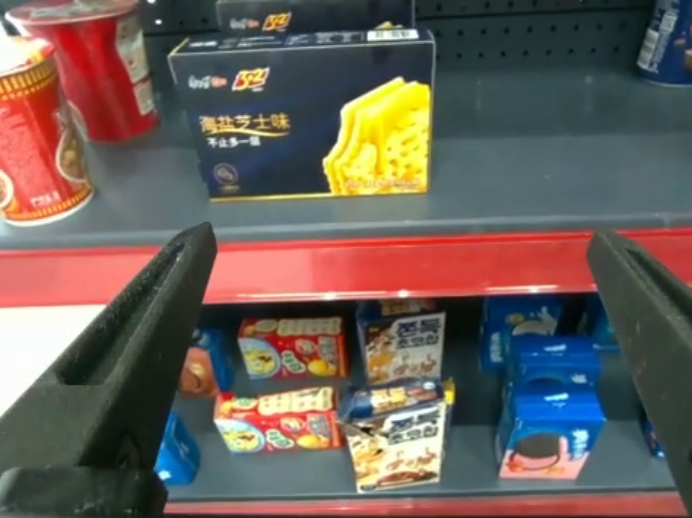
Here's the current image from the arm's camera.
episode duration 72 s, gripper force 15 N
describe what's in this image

A gripper's two dark fingers reach toward store-style shelves, with a navy cracker box and red cups on the upper shelf and small snack boxes on the lower one.

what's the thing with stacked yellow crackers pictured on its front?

It's a dark navy box of crackers with Chinese text on it.

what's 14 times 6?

14 times 6 is 84.

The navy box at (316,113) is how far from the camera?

About 0.318 m.

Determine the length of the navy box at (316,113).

About 0.167 m.

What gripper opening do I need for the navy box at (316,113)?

About 0.109 m.

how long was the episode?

The episode lasted 72 s.

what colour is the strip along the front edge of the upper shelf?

The strip is red.

